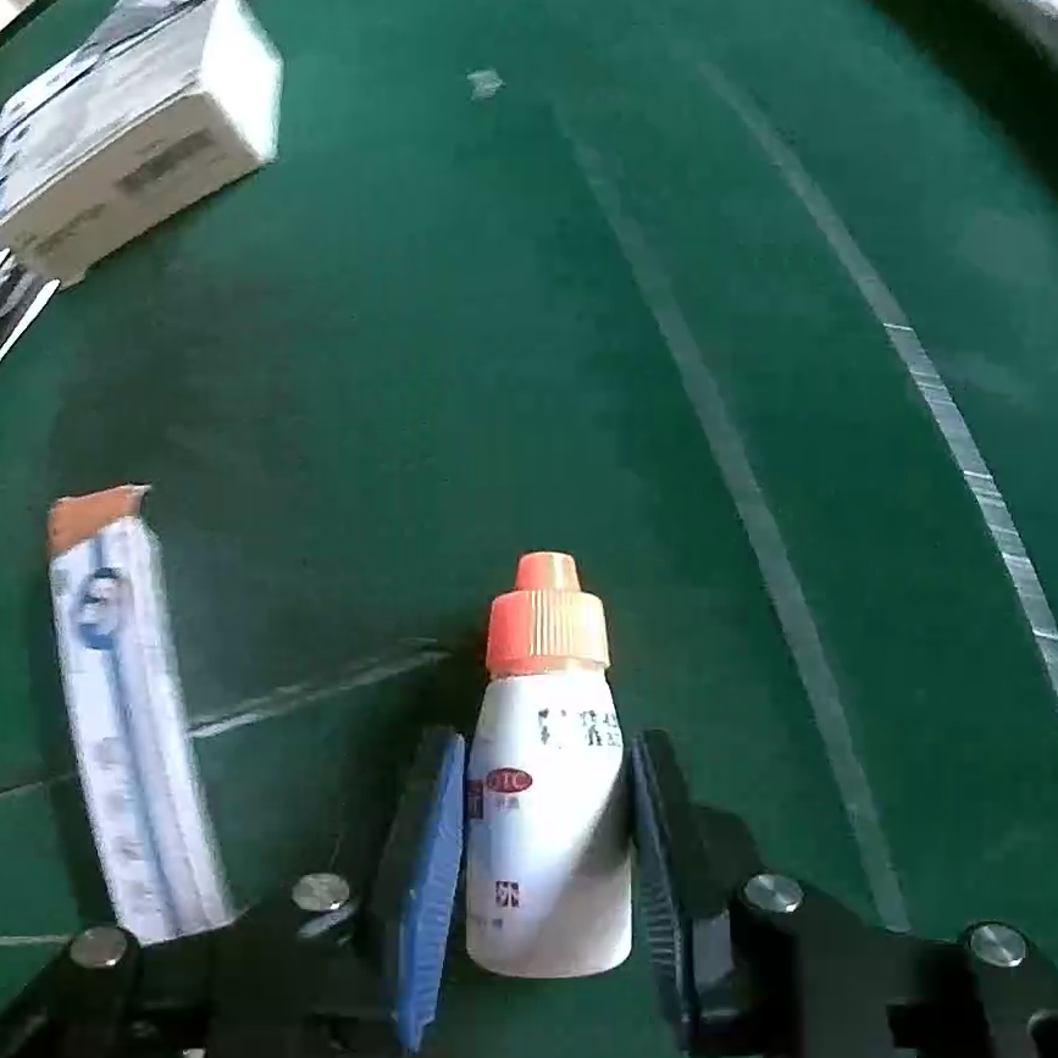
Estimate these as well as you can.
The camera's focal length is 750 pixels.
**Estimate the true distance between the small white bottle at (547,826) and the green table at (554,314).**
About 11.3 centimetres, straight-line.

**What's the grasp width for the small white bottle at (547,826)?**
The small white bottle at (547,826): about 2.4 centimetres.

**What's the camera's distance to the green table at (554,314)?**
16.7 centimetres or so.

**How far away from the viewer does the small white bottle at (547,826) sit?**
Its depth is about 10.6 centimetres.

